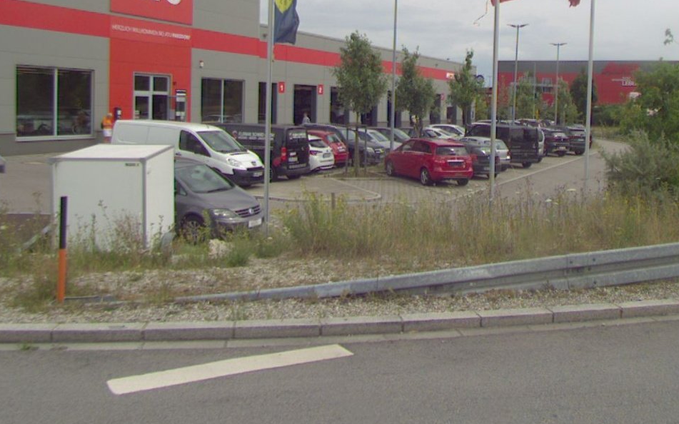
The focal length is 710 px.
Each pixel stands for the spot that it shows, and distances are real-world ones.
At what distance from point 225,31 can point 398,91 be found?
12.1 m

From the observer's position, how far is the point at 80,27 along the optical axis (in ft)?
101

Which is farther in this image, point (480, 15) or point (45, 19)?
point (45, 19)

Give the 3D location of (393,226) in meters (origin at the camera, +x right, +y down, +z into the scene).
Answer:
(0.77, 0.19, 10.01)

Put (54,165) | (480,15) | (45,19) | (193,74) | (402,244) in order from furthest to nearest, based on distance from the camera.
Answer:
(193,74) > (45,19) > (480,15) > (54,165) > (402,244)

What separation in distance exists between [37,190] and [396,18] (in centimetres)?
2290

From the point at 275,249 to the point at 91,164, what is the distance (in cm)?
308

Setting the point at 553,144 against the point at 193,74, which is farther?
the point at 553,144

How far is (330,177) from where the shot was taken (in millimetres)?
24796

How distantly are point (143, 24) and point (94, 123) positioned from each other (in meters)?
5.34

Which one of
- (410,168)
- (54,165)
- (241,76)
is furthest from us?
(241,76)

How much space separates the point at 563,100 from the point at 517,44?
16.7 m

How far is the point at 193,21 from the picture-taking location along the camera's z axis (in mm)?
36909

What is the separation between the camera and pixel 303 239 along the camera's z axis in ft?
28.9

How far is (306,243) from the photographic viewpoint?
29.1ft

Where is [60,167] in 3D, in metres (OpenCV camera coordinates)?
(-4.18, -0.67, 11.00)

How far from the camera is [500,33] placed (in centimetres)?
1287

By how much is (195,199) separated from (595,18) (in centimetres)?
977

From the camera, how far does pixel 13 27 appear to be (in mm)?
28083

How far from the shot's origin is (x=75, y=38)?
30675 mm

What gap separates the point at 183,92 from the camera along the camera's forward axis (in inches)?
1450

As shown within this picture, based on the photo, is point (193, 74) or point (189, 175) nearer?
point (189, 175)

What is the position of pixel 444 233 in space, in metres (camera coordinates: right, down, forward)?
(1.45, 0.27, 9.72)
